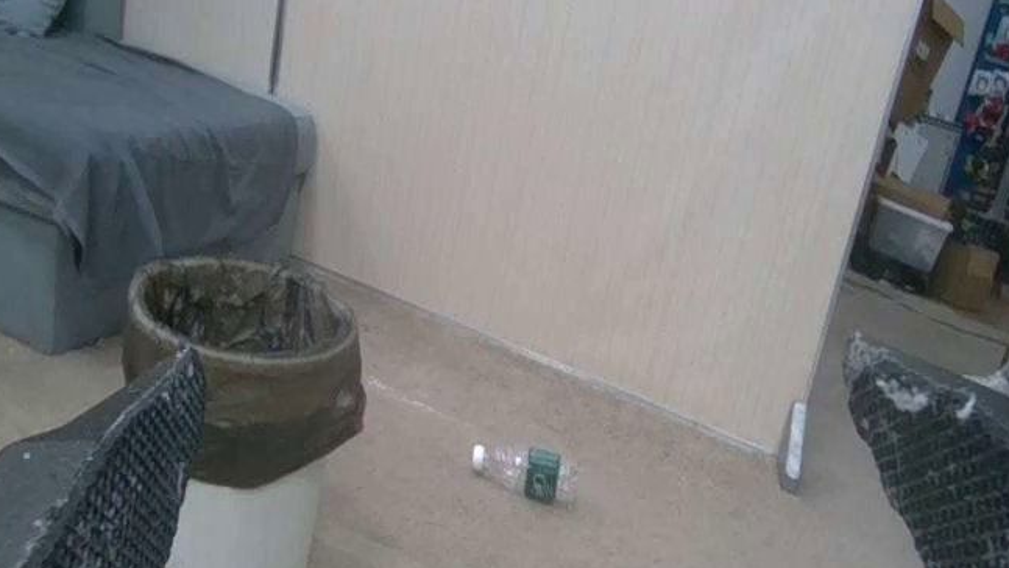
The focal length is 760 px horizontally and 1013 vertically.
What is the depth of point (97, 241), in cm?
119.8
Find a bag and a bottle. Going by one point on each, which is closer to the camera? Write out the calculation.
Bag: at (259, 300), depth ≈ 98.3 cm
Bottle: at (534, 472), depth ≈ 124.8 cm
Compare the depths: 98.3 < 124.8
Closer: bag
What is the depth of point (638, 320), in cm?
174.1
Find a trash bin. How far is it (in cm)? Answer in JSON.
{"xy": [295, 414], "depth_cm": 81.3}
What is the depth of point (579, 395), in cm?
168.8
